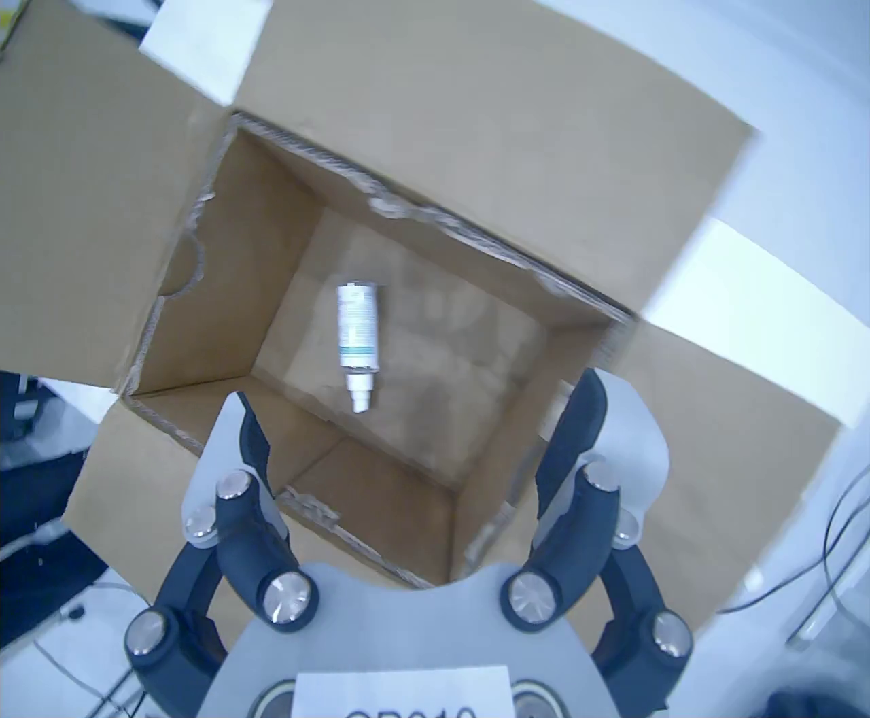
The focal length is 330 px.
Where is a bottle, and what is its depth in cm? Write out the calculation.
Pixel: (355, 334)
Edge pixels: (357, 281), (359, 413)
Size in pixels = sqrt((359 - 357)**2 + (413 - 281)**2) = 132 px
Actual size ~ 13.8 cm
Depth = focal length * actual size / size in pixels = 330 * 13.8 / 132 = 34.5 cm
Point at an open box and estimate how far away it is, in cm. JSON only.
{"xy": [475, 101], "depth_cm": 18.7}
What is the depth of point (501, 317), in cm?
35.3
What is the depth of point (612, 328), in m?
0.207
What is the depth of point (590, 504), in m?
0.069
